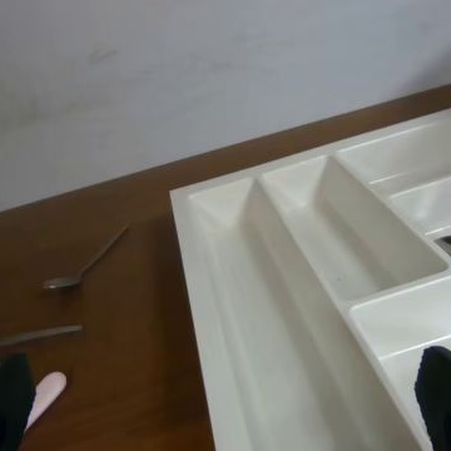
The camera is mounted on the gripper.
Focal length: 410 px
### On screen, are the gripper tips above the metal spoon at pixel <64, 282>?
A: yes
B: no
B

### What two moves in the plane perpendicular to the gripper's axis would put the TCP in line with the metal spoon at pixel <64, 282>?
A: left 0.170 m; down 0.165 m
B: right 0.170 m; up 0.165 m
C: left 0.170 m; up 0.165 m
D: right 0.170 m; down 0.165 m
A

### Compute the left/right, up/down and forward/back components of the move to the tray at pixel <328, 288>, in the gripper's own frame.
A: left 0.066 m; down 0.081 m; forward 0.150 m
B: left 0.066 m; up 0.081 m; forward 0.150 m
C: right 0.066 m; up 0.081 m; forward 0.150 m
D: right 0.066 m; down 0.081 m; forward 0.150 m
D

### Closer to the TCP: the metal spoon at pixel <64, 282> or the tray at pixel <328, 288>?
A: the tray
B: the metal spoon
A

